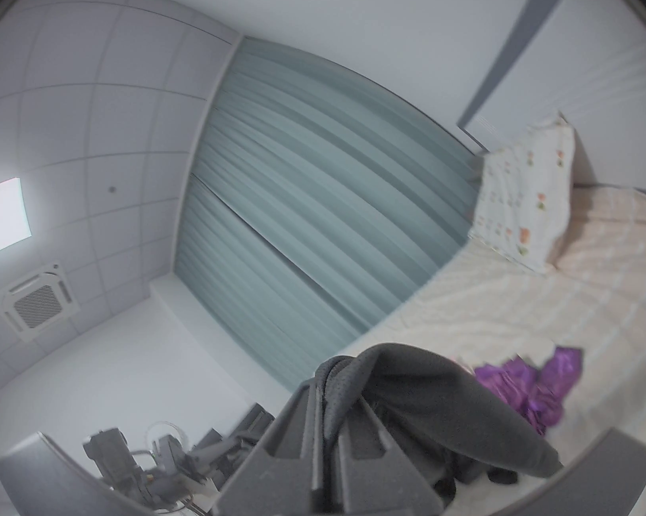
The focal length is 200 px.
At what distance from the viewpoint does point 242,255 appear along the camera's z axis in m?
2.149

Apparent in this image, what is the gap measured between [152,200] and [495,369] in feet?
9.697

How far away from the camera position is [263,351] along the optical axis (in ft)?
8.344

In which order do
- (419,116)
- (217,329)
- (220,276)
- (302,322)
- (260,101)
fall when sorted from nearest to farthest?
(419,116)
(260,101)
(302,322)
(220,276)
(217,329)

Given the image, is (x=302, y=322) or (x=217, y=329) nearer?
(x=302, y=322)

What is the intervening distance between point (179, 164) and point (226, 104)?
851 millimetres

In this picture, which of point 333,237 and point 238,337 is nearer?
point 333,237

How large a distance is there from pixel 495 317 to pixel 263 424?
111.83 inches

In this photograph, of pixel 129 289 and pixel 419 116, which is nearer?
pixel 419 116

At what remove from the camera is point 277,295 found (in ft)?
6.904

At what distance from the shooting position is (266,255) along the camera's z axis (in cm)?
200.9

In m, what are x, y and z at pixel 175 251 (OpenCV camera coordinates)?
(-2.260, -0.128, 2.731)

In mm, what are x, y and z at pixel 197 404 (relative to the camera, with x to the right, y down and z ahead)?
(-1699, 1935, 2072)

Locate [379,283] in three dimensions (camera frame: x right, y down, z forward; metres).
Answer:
(0.456, 0.200, 1.616)

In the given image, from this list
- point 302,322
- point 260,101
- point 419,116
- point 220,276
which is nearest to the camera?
point 419,116

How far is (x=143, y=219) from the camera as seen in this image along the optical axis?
6.348ft

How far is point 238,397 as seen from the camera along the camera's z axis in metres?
2.428

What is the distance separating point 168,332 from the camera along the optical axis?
2552 mm

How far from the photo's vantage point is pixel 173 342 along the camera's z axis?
250.4 centimetres

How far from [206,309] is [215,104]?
2728mm

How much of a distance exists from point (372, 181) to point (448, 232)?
0.646m

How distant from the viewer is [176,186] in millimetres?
2102

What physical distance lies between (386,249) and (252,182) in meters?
1.339
